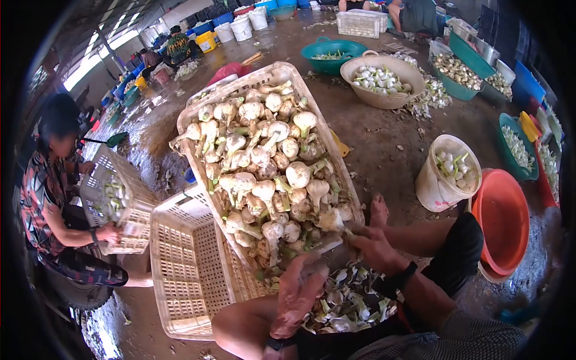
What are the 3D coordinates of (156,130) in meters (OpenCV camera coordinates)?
(-1.290, -0.524, 1.317)

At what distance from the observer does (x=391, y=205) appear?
73.7 cm

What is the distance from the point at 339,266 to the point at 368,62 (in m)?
1.34

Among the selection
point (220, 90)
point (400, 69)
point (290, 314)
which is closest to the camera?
point (290, 314)

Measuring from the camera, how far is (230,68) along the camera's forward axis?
104.9 centimetres

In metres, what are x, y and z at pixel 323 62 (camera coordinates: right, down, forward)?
(0.234, -0.964, 1.193)

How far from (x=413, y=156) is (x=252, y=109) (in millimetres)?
840

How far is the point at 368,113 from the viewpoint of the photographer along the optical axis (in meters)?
0.97

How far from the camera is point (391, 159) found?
0.83 m

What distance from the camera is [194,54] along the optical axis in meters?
2.63

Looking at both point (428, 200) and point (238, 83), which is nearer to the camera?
point (238, 83)

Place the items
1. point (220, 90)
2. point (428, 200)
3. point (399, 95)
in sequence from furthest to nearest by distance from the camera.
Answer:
point (399, 95) → point (428, 200) → point (220, 90)

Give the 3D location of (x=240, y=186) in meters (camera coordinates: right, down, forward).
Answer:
(-0.114, 0.001, 0.389)

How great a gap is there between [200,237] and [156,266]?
1.067ft

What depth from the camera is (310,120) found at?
1.380 ft

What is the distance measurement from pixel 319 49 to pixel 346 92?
653 mm

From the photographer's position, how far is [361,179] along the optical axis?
812 millimetres

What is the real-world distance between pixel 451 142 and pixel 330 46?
1.42 metres

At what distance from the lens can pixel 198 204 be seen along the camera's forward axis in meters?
0.69

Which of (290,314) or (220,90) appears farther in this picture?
(220,90)

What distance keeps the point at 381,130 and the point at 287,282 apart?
36.86 inches

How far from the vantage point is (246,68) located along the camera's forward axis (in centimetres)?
133.3
